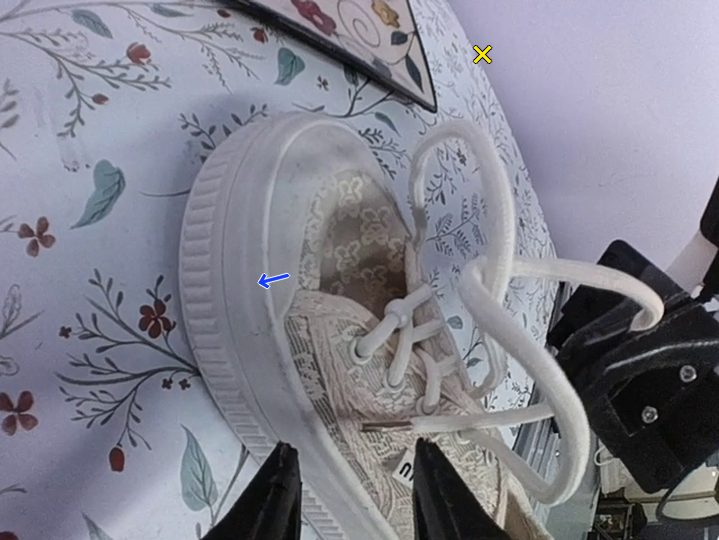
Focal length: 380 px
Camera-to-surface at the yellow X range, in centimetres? 54.5
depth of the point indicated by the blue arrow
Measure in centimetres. 10.5
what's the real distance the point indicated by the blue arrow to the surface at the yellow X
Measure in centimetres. 61.0
